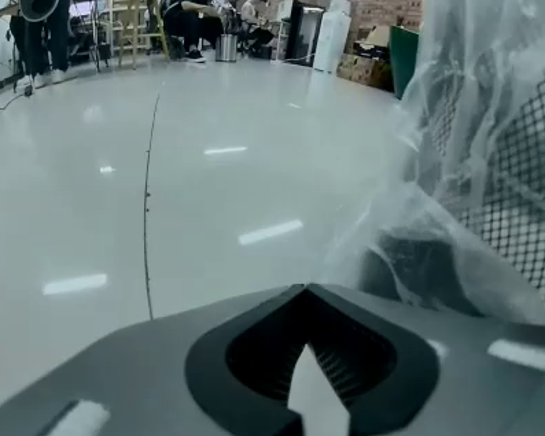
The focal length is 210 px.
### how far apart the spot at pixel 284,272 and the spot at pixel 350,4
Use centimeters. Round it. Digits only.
339

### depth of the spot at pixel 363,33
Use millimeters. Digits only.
1656

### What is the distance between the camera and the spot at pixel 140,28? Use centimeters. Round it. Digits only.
295

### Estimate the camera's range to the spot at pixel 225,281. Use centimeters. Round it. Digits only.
20

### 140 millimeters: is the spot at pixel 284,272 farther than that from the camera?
yes

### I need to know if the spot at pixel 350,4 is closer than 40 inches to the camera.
no

